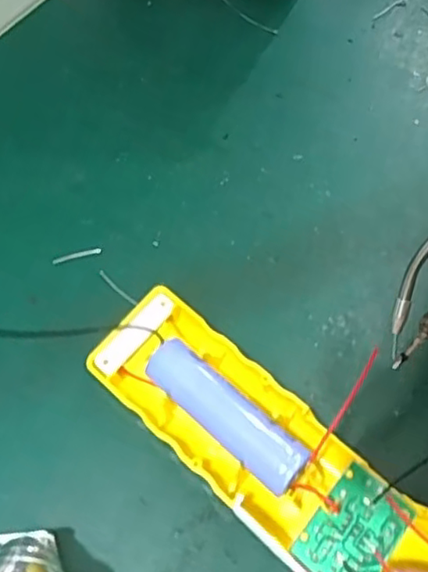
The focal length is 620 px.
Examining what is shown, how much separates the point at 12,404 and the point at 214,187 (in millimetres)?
129

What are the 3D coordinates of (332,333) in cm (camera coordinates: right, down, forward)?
(5.2, 2.0, 27.1)

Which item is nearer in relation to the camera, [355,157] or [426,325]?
[426,325]

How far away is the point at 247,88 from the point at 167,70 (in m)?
0.045

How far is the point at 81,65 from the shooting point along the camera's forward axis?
33.6 centimetres

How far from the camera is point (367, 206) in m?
0.297

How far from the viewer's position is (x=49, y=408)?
0.854 ft

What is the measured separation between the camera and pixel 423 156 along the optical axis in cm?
30.9

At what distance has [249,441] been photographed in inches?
8.82

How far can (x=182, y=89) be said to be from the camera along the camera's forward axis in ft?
1.073

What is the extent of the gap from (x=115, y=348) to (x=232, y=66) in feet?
0.572

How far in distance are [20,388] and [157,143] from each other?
13.1 centimetres

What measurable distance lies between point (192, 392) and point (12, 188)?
0.463 feet

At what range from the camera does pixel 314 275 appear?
28.2 centimetres

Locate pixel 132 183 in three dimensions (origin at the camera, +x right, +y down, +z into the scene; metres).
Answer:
(-0.040, -0.051, 0.302)

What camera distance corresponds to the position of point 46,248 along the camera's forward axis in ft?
0.944

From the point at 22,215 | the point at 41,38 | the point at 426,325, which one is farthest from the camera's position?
the point at 41,38

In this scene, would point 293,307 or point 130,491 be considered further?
point 293,307

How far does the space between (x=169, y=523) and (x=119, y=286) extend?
0.316ft

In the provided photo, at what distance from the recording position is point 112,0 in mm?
357

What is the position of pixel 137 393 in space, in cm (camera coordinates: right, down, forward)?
(-2.9, 4.0, 25.3)

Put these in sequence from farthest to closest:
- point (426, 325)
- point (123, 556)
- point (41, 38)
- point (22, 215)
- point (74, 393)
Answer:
1. point (41, 38)
2. point (22, 215)
3. point (74, 393)
4. point (123, 556)
5. point (426, 325)

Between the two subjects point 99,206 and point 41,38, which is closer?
point 99,206
